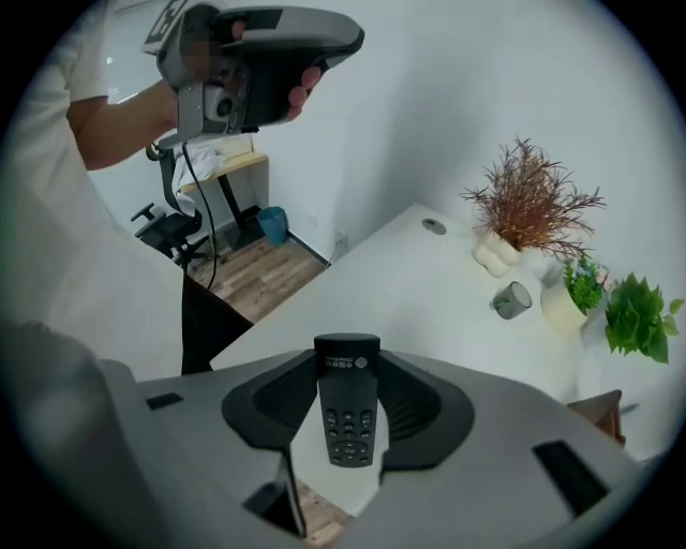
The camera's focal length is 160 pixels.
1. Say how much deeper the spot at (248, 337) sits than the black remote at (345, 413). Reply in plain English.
About 10.5 centimetres further away.
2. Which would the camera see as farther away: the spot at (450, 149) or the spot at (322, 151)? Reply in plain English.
I'd go with the spot at (322, 151).
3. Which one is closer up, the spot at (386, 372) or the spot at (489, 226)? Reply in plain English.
The spot at (386, 372) is nearer.
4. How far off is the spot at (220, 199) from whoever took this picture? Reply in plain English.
The depth is 141.5 centimetres.
